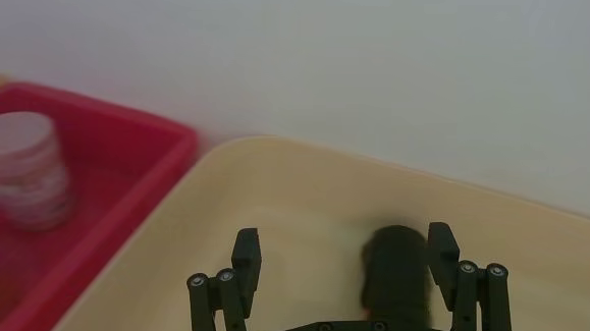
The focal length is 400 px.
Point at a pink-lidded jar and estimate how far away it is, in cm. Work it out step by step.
Pixel: (35, 180)
Edges: (36, 113), (36, 229)
Size in pixels = 229 − 113 = 116 px
Real size ≈ 8.8 cm
Distance = focal length × real size ÷ size in pixels = 400 × 8.8 ÷ 116 = 30.3 cm
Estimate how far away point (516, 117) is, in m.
0.270
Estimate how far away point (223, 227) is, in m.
0.324
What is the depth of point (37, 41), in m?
0.327
